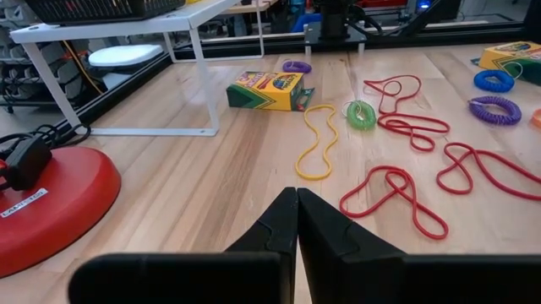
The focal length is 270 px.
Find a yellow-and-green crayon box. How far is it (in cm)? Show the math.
Position in the image: (269, 91)
Edges: (226, 90), (312, 92)
Span in the image = √((312 - 226)² + (92 - 90)²) = 86 px
Real span ≈ 12.8 cm
Depth = focal length × real span / span in the image = 270 × 12.8 / 86 = 40.2 cm
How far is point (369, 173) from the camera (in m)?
0.257
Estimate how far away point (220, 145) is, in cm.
32.5
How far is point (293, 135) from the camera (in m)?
0.327
